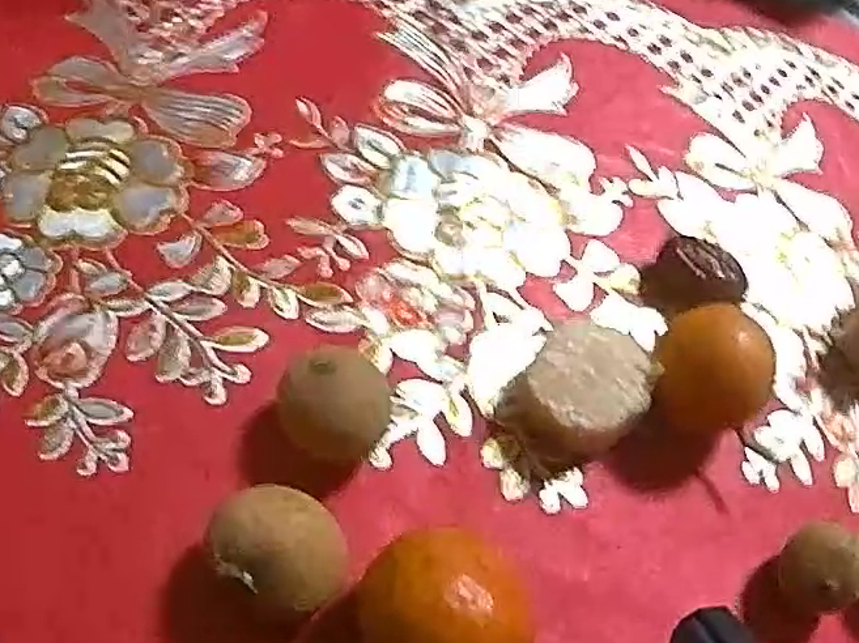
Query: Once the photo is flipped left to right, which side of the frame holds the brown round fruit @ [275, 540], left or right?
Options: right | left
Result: right
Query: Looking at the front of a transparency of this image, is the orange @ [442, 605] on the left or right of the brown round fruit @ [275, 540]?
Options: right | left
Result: right
